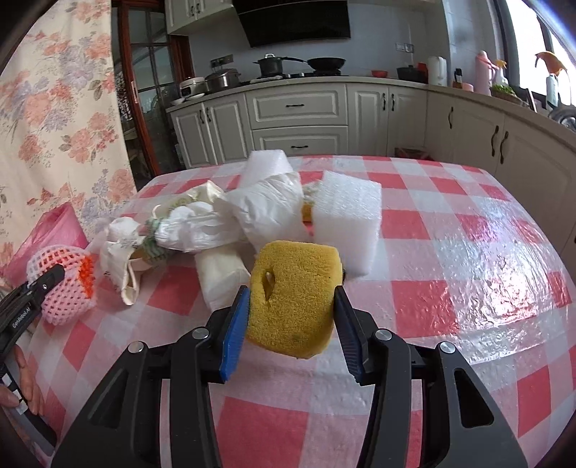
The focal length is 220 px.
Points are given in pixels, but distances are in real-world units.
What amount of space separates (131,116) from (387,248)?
7.031 feet

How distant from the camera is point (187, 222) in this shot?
18.1 cm

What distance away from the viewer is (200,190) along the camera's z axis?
0.26 metres

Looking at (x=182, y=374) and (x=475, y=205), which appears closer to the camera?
(x=182, y=374)

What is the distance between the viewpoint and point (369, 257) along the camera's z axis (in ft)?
0.56

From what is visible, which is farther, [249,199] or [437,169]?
[437,169]

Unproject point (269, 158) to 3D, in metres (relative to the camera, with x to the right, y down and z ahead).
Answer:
(-0.027, -0.107, 0.284)

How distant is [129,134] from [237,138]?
1.06 meters

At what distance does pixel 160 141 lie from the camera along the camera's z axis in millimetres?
1772

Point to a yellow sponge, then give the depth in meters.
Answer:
(295, 295), 0.115 meters

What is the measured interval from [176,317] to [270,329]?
11.7cm

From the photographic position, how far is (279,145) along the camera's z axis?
1626 millimetres

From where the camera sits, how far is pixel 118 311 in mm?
178

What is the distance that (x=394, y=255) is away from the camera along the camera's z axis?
20.0 cm

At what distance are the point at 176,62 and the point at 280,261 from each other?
2639 mm

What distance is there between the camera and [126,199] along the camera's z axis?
25.06 inches

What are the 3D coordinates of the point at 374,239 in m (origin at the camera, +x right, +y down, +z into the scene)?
(0.064, 0.001, 0.158)

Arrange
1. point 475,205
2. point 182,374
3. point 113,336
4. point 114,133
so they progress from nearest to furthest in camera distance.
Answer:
point 182,374 → point 113,336 → point 475,205 → point 114,133
